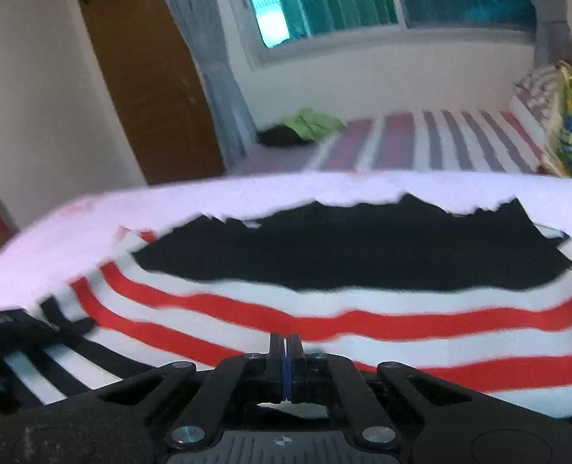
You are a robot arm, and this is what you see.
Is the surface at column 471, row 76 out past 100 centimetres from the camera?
yes
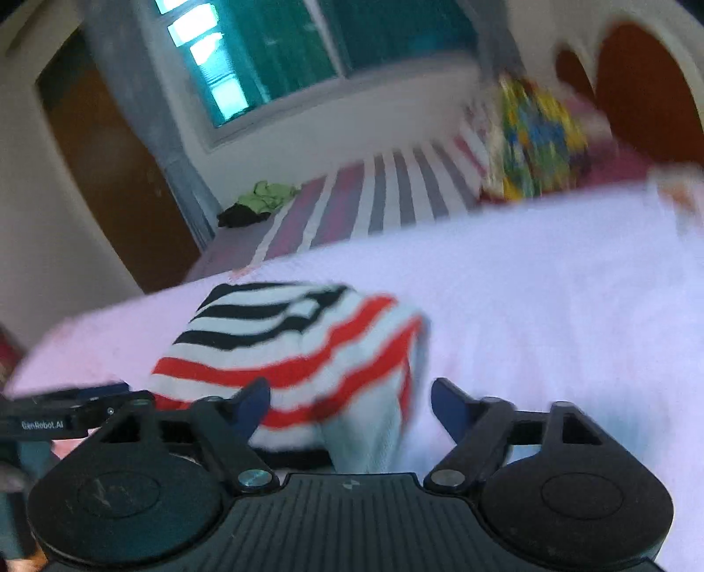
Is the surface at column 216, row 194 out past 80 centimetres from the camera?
yes
